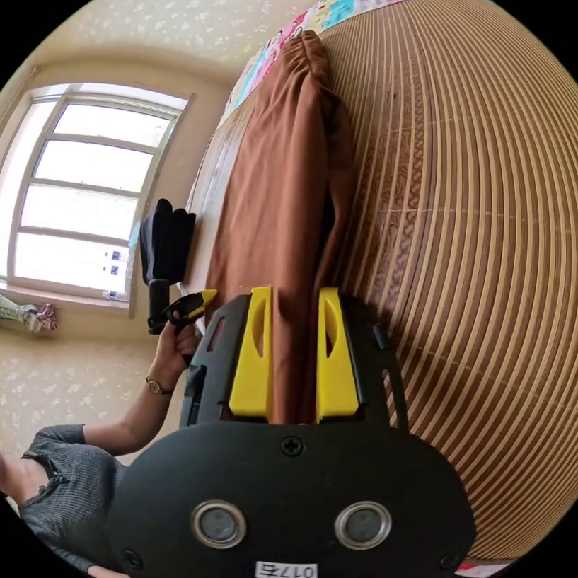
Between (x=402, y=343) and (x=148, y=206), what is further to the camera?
(x=148, y=206)

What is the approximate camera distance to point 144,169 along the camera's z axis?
1.22 m

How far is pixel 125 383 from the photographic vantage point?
40.62 inches

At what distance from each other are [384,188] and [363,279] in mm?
75

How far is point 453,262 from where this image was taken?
9.3cm

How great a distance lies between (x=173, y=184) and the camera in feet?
4.16

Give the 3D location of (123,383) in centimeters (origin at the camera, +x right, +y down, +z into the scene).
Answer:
(-117.9, 66.1, 101.7)

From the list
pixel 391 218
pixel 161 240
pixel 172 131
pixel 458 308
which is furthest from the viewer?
pixel 172 131

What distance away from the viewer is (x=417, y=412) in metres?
0.10

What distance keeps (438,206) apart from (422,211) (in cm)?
1.2

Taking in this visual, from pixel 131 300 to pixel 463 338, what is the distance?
1879 millimetres

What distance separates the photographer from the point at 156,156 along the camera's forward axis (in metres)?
1.20

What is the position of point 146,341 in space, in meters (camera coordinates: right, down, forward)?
(-1.294, 0.464, 1.486)

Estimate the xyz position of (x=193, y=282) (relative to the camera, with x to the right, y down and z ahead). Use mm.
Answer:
(-303, -21, 587)

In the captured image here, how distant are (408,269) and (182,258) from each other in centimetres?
76.9

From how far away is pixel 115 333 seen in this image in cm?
129.2

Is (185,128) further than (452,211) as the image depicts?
Yes

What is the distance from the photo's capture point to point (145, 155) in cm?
118.8

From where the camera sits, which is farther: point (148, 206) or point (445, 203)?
point (148, 206)

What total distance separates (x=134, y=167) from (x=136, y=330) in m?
1.39

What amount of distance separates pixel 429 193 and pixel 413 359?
11.0 cm

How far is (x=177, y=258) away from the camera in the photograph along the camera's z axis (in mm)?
683

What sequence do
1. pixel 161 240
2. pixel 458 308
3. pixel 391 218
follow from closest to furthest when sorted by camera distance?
pixel 458 308, pixel 391 218, pixel 161 240
